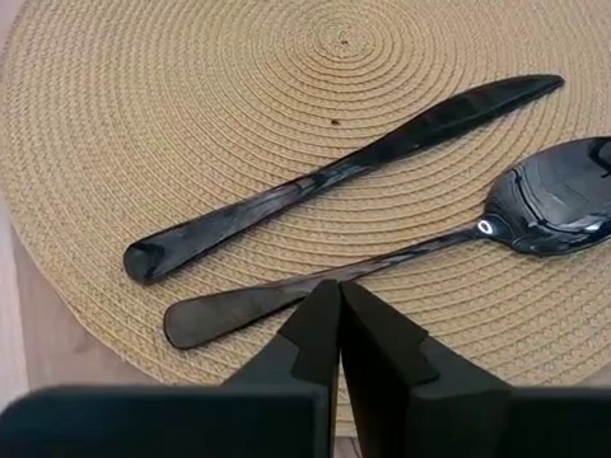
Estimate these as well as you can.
* **measured depth of the dark knife at pixel (332,172):** 17.8 cm
* **the dark spoon at pixel (511,218) range from camera:** 16.4 cm
* **nearest pick (the surface at (243,225), the surface at (152,38)):** The surface at (243,225)
* **Euclidean distance the dark spoon at pixel (511,218) to the dark knife at pixel (332,172):** 7.3 cm
* **the surface at (544,45) depth estimate:** 20.9 cm
* **range the surface at (279,316) to the surface at (213,326):** 2.5 cm
